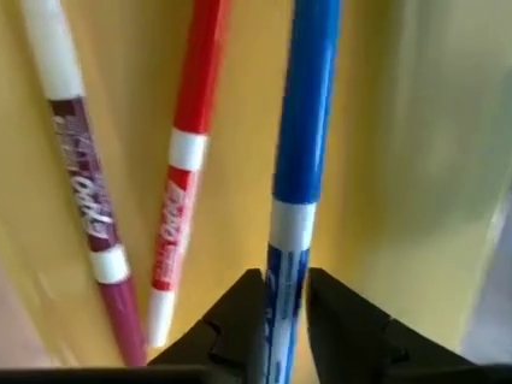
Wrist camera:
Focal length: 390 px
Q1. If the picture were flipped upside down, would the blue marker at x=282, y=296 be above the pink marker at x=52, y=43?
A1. yes

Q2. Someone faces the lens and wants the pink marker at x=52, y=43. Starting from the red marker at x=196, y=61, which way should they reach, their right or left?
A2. right

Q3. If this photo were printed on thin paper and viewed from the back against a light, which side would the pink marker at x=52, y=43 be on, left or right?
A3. right

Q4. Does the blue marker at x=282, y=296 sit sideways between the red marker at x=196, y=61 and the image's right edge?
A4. yes

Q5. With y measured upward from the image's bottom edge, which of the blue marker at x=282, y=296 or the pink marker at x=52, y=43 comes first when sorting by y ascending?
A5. the blue marker

